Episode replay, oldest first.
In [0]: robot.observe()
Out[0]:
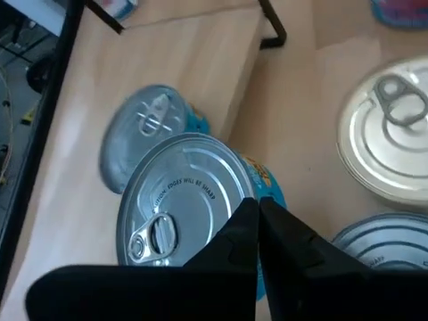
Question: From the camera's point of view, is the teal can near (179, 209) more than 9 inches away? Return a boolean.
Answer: False

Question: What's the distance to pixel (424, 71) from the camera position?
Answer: Roughly 5.7 inches

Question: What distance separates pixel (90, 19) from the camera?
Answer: Roughly 20.6 inches

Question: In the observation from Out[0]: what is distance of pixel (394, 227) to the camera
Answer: Roughly 5.2 inches

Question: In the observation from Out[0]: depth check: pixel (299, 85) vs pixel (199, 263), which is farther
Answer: Pixel (299, 85)

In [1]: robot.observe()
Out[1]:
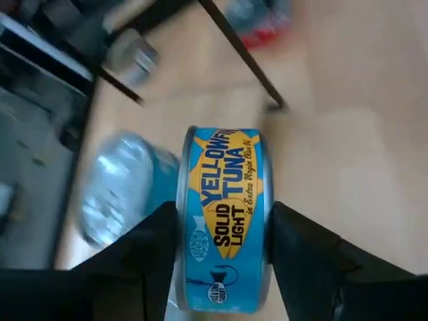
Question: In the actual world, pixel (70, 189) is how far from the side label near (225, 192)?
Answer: Roughly 18.9 inches

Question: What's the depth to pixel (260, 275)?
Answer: Roughly 3.7 inches

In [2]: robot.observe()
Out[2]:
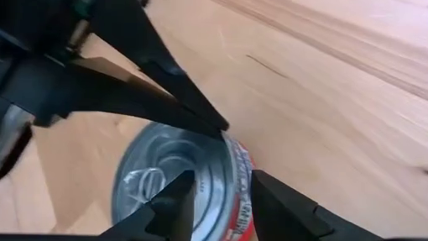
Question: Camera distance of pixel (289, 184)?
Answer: Roughly 5.7 inches

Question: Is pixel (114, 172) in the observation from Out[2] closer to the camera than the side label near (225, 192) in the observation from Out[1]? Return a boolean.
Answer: False

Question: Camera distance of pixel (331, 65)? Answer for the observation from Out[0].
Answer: Roughly 8.8 inches

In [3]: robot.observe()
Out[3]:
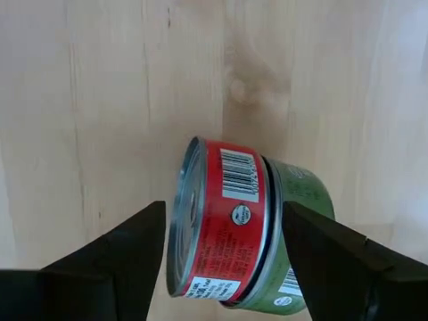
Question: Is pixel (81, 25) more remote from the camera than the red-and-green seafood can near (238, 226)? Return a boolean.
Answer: True

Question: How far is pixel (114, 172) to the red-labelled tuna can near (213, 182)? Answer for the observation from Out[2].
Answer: Roughly 4.6 inches

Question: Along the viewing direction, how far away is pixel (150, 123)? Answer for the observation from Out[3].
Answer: Roughly 7.4 inches

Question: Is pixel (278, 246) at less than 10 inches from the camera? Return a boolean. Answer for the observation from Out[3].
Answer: True

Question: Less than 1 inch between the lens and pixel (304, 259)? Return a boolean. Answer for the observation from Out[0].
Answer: False

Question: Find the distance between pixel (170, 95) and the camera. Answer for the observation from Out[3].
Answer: Roughly 7.4 inches

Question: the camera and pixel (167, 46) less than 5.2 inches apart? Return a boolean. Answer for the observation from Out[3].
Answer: False

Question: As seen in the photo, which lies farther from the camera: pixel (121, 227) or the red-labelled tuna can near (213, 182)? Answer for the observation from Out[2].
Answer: The red-labelled tuna can near (213, 182)

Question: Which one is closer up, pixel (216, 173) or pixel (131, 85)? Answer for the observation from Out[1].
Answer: Pixel (216, 173)

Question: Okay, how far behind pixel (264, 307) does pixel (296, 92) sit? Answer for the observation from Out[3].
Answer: Roughly 2.7 inches

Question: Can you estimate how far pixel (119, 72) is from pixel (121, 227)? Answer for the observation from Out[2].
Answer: Roughly 3.0 inches

